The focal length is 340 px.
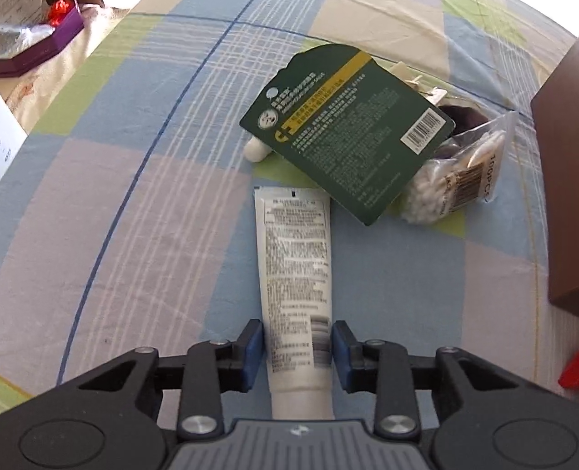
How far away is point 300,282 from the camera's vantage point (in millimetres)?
156

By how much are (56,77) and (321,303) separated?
0.804 m

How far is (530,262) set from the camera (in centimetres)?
20.6

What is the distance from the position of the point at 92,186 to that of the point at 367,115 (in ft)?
0.580

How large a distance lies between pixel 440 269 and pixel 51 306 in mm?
236

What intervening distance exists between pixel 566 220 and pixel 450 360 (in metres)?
0.208

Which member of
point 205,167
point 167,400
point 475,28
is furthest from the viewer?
point 475,28

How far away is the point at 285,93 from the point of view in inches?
7.60

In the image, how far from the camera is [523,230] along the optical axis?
0.217 metres

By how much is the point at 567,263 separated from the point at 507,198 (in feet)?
0.236

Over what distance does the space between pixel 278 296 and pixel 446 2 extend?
472mm

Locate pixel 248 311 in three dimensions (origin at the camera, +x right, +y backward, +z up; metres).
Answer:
(-0.022, -0.173, -0.040)

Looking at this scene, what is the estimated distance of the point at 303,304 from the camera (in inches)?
5.96

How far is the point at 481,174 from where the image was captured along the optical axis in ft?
0.588

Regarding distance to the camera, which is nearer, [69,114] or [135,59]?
[69,114]

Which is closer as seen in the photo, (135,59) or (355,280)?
(355,280)

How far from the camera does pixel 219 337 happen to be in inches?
6.54

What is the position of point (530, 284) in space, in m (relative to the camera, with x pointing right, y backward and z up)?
(0.174, -0.199, -0.035)

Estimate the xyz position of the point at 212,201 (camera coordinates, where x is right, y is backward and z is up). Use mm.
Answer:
(-46, -197, 20)

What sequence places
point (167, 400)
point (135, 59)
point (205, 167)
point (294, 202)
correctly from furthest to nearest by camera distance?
point (135, 59)
point (205, 167)
point (294, 202)
point (167, 400)

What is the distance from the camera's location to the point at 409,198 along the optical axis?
18.6 centimetres

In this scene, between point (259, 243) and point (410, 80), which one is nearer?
point (259, 243)

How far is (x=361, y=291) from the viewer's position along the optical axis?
0.184 metres
